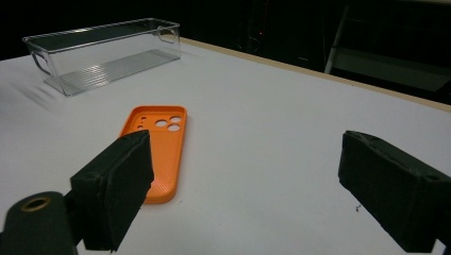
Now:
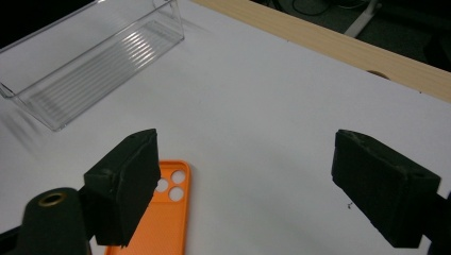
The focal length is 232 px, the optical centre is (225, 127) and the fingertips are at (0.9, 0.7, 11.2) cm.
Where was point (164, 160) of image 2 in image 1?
[164, 106]
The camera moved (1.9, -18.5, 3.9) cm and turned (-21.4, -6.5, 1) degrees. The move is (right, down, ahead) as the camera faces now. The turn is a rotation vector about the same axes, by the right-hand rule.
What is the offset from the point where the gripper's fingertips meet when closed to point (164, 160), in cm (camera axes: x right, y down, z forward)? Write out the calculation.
Same point in image 1: (164, 106)
Lens distortion: small
With the camera's turn undone = (164, 106) rotated by (21.4, 6.5, -1) degrees = (185, 14)
Disparity in y = 14 - 160 = -146 px
Pixels from centre = 14 - 127 = -113 px
Depth = (focal length * move down - pixels from centre * move ahead) / disparity = (232 * (-18.5) - (-113) * 3.9) / (-146) = (-4292 - (-440.7)) / (-146) = -3851.3 / (-146) = 26.4 cm
Right of the camera ~ -6.9 cm
Down from the camera ~ 3.9 cm
Offset = (right, down, depth) - fingertips = (-6.9, 3.9, 26.4) - (0.9, 0.7, 11.2) = (-7.8, 3.2, 15.2) cm
Would the fingertips close on that exact spot? no
